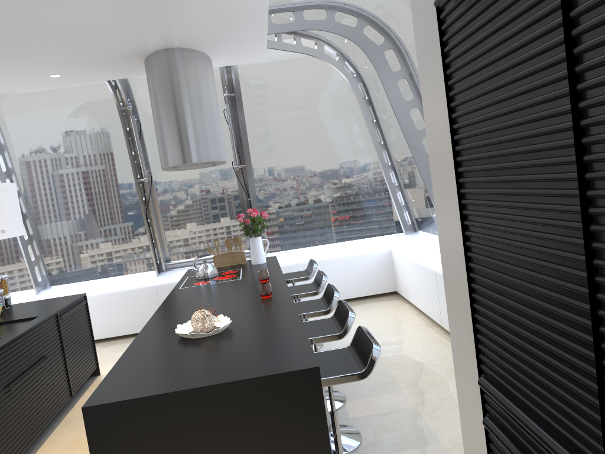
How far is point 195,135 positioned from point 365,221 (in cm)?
343

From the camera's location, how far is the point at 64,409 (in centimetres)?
453

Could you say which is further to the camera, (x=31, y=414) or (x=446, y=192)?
(x=31, y=414)

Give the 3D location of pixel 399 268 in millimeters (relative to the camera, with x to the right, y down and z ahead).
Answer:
(1215, 514, 6552)

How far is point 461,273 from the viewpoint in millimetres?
1628

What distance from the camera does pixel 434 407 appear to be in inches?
141

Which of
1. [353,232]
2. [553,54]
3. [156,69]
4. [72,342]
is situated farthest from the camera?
[353,232]

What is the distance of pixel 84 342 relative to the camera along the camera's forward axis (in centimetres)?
503

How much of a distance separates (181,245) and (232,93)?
2130mm

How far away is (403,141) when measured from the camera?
20.2 feet

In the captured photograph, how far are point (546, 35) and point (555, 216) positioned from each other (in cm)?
35

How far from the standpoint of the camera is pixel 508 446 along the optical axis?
1.38 metres

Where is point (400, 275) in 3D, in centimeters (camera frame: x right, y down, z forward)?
(123, 60, 654)

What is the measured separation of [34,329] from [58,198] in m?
3.02

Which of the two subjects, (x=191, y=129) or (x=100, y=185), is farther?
(x=100, y=185)

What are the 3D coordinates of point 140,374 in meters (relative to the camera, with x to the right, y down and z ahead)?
(-0.77, 0.70, 2.49)

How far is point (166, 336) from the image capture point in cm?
313

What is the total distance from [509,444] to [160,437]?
4.77 feet

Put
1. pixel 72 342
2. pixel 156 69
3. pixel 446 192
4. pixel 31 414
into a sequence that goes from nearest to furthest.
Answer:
1. pixel 446 192
2. pixel 31 414
3. pixel 156 69
4. pixel 72 342

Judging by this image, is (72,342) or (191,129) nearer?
(191,129)

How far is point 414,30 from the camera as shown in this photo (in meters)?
1.74

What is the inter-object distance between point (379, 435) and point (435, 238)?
358cm

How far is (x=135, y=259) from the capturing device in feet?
23.1
